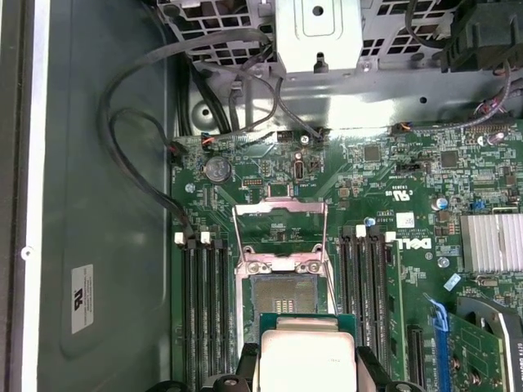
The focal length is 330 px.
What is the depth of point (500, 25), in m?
0.182
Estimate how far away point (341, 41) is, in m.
0.180
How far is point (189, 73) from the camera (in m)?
0.293
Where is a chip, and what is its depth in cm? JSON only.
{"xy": [306, 359], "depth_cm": 14.6}
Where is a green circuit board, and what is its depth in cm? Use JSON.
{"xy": [384, 171], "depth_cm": 25.2}
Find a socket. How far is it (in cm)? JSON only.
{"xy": [282, 296], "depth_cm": 24.9}
